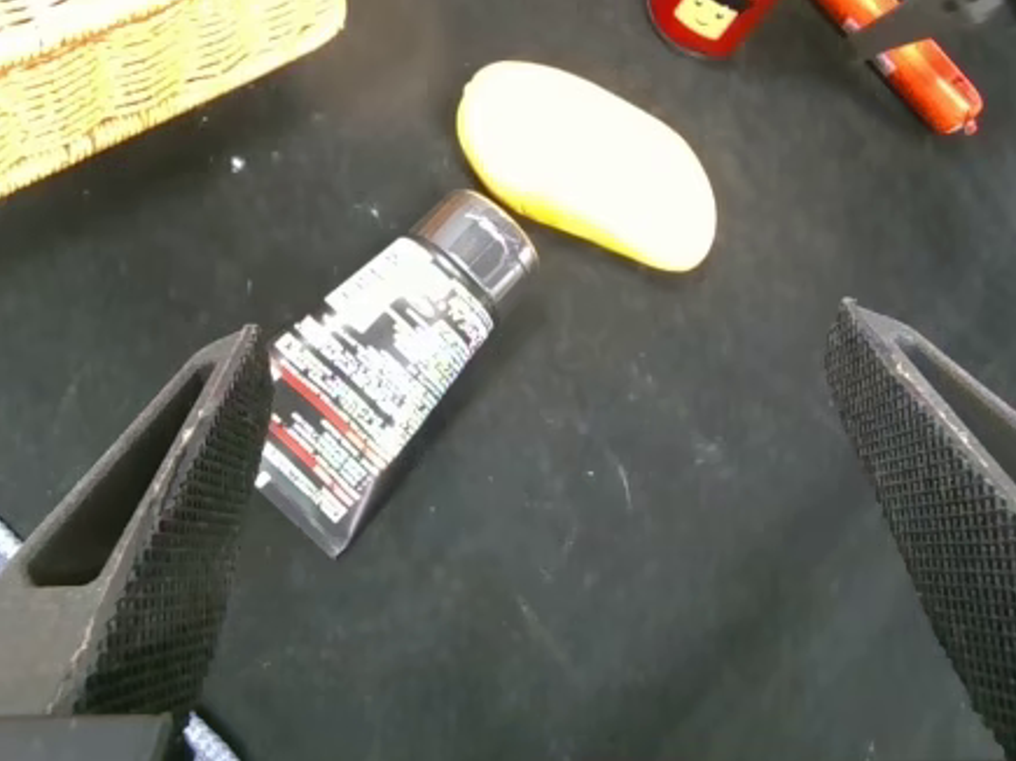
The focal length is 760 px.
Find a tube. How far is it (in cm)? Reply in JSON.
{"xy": [386, 381], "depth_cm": 26.1}
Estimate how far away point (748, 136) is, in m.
0.388
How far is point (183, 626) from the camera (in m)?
0.086
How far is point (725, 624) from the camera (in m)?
0.295
